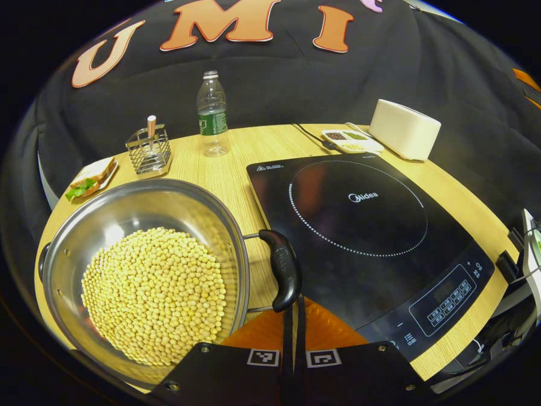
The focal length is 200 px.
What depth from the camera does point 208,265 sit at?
0.199 metres

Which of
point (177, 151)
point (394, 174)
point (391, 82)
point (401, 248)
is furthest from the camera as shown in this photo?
point (391, 82)

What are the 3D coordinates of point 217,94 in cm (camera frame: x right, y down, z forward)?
(-12.1, -26.5, 34.7)

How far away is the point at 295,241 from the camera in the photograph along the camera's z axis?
0.186 meters

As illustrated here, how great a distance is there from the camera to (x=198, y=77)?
0.482 metres

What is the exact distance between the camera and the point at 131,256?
0.632 ft

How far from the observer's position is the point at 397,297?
12.9cm

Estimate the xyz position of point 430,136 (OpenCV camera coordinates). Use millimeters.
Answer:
(428, -215, 365)

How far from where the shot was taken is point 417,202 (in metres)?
0.230

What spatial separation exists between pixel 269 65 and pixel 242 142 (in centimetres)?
34.7

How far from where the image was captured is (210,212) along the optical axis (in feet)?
0.665

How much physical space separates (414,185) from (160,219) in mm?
402

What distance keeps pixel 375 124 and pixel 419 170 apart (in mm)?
224

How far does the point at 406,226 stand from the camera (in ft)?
0.641

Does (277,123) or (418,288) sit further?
(277,123)

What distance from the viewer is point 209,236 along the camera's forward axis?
216mm

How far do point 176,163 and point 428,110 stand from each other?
3.052ft

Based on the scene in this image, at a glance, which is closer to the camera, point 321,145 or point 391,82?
point 321,145

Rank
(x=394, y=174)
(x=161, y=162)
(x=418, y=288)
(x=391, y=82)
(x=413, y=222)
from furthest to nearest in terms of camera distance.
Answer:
(x=391, y=82), (x=161, y=162), (x=394, y=174), (x=413, y=222), (x=418, y=288)

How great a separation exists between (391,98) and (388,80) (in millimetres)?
111

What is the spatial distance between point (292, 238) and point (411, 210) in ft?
0.579

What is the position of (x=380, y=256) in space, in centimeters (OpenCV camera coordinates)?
(11.1, 6.2, 16.7)

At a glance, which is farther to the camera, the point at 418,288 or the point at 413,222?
the point at 413,222
